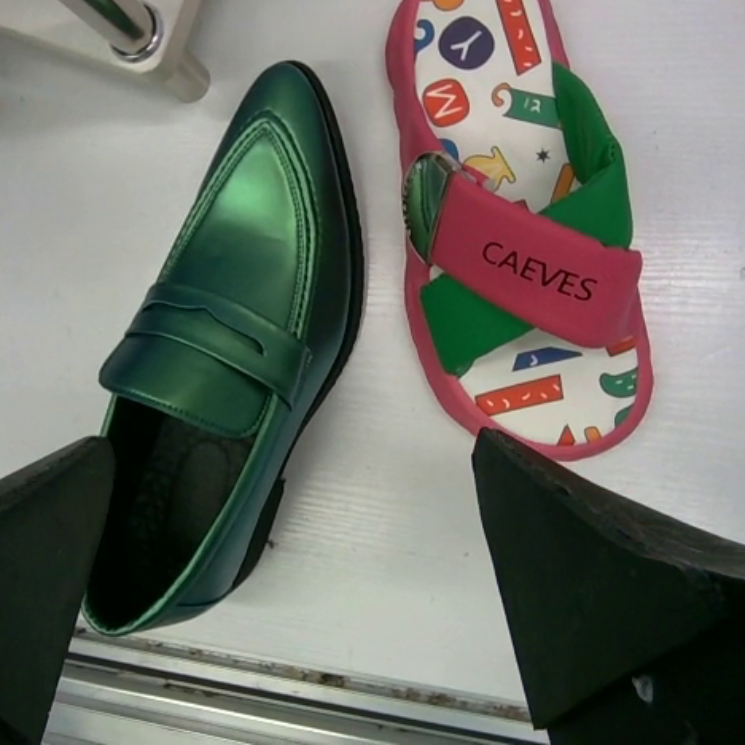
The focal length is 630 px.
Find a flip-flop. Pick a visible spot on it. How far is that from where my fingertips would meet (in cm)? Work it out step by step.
Where the fingertips would meet: pixel (291, 449), depth ≈ 14.9 cm
Flip-flop: pixel (524, 308), depth ≈ 26.1 cm
Forward = object depth − fingertip depth = 26.1 − 14.9 = 11.2 cm
Right of the fingertips ≈ 9.3 cm
Down from the fingertips ≈ -4.4 cm
Straight-line distance = √(forward² + right² + down²) = √(11.2² + 9.3² + (-4.4)²) = 15.2 cm
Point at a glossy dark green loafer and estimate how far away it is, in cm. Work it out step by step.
Pixel: (237, 346)
Edge pixels: (105, 632), (334, 118)
Size in the image = √((334 − 105)² + (632 − 118)²) = 563 px
Actual size ≈ 27.2 cm
Depth = focal length × actual size ÷ size in the image = 630 × 27.2 ÷ 563 = 30.4 cm
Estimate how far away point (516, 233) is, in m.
0.250
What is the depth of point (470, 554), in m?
0.346
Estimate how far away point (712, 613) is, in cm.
6.1
